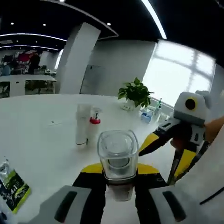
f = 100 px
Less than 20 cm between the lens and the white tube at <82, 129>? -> nope
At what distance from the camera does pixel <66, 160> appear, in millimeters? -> It's about 286 mm away.
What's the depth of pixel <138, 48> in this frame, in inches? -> It's about 94.0 in away.
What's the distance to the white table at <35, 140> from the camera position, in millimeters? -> Maybe 308 mm.
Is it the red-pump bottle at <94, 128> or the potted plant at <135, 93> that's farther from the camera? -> Probably the potted plant.
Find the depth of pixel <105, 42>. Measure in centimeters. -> It's roughly 308.5 cm from the lens.
